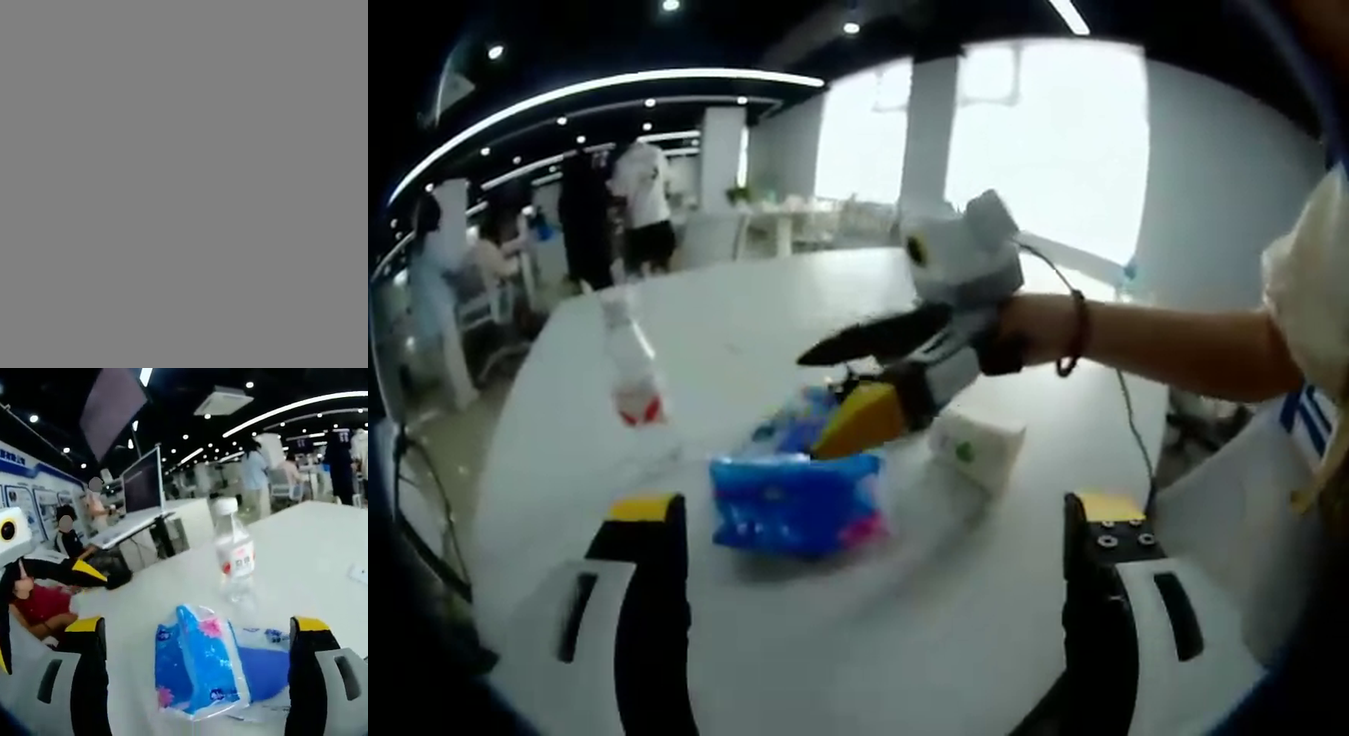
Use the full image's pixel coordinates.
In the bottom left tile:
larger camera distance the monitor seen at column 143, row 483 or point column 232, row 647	the monitor seen at column 143, row 483
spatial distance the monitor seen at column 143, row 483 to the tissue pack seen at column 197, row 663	61 centimeters
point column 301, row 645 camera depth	6 centimeters
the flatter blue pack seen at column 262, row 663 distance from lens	14 centimeters
